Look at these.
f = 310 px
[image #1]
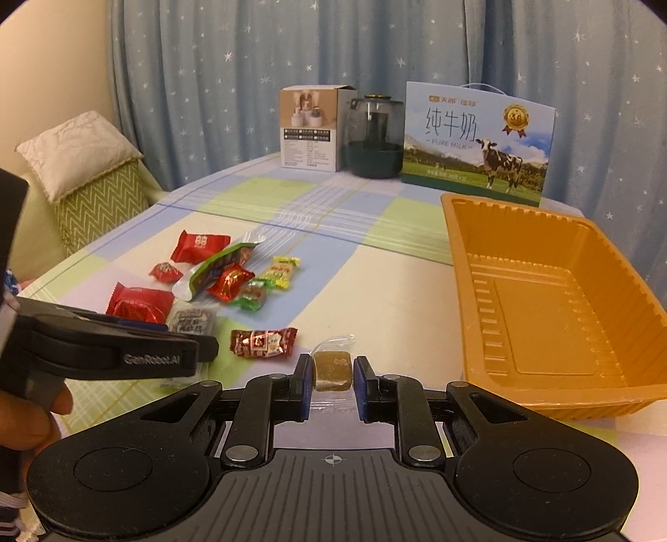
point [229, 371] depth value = 23 cm
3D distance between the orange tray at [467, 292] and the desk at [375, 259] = 17 cm
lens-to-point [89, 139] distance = 82 cm
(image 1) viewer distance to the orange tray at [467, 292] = 20 cm
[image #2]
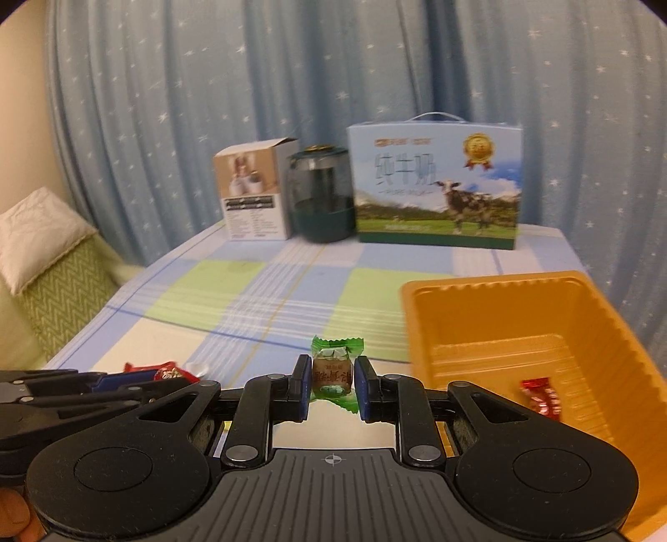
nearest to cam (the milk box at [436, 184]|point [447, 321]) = point [447, 321]
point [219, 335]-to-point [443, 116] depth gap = 8 cm
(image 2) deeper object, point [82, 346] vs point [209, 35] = point [209, 35]
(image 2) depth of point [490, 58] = 44 cm
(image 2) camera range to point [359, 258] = 50 cm
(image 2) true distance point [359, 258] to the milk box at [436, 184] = 17 cm
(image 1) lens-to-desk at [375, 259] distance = 35 cm
